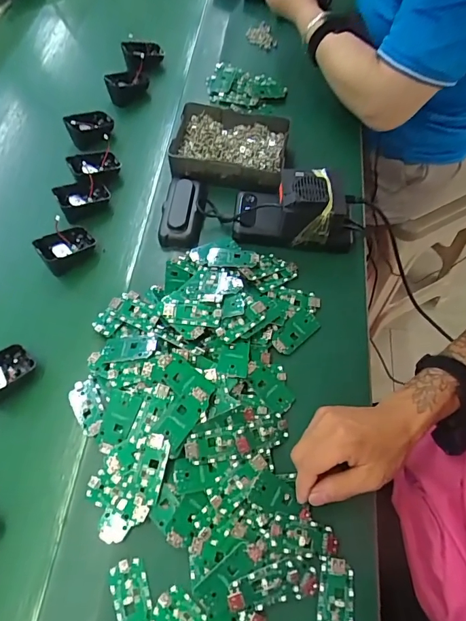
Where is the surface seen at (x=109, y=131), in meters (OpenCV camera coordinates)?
(-0.196, -0.284, 0.649)

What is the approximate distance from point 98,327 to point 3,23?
2.558 ft

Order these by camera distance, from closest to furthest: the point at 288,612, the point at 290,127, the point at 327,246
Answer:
the point at 288,612 → the point at 327,246 → the point at 290,127

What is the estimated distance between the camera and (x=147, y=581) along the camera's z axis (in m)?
0.369

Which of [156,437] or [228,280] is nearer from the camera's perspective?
[156,437]

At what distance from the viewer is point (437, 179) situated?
2.541 ft

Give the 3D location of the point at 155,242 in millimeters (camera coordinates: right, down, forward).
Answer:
(-104, -91, 549)

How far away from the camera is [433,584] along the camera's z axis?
424 millimetres

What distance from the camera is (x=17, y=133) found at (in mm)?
654

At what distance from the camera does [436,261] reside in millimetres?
1352

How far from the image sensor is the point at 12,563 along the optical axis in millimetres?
390

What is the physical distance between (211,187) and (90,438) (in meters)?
0.374

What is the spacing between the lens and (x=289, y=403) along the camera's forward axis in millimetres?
445

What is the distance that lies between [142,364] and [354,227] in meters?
0.324

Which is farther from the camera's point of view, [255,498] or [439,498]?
[439,498]

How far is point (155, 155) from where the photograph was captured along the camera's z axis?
2.075ft

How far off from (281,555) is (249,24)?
88.1 centimetres

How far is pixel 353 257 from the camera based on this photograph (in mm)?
543

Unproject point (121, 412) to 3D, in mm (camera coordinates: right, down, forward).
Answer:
(-114, 105, 418)

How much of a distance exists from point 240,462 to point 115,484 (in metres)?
0.121

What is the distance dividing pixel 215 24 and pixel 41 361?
26.05 inches

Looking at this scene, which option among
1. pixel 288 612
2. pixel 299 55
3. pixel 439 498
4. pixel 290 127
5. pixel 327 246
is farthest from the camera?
pixel 299 55

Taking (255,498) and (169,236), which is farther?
(169,236)
